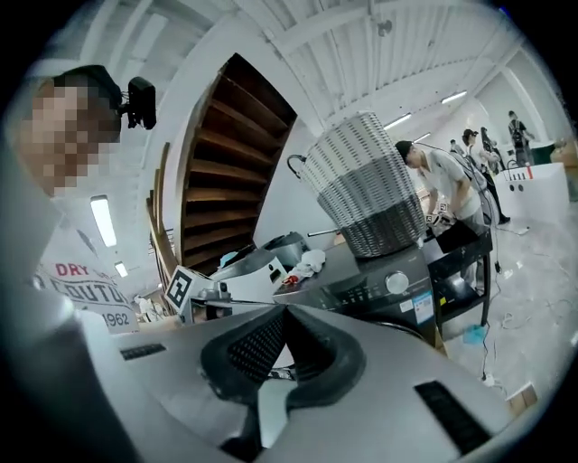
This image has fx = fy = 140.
Question: Depth of the point at (271,262) from the viewer in centimeters? Roughly is fine.
Answer: 102 cm

Question: The point at (226,141) — depth in centimeters? Roughly is fine.
Answer: 107 cm

Question: The point at (377,291) or the point at (307,110): which one is farther away from the camera?
Answer: the point at (307,110)

Question: Of the two, the point at (244,227) and the point at (174,288), which one is farther back?
Answer: the point at (244,227)

Question: how far is the point at (244,227) from the point at (307,110) in real life
Use centimeters. Roughly is fine.
Answer: 185 cm

Question: How far away from the viewer does the point at (185,152) sit in centimeters? Roughly is fine.
Answer: 83 cm

